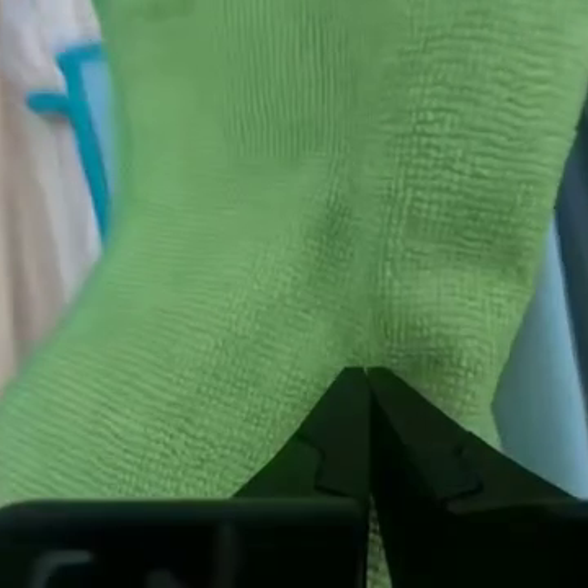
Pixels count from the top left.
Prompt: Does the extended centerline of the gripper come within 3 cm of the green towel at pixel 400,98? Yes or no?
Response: No.

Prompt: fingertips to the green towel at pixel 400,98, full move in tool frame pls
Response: Right by 0.4 cm, up by 5.6 cm, forward by 2.1 cm.

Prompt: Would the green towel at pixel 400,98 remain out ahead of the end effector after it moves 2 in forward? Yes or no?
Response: No.

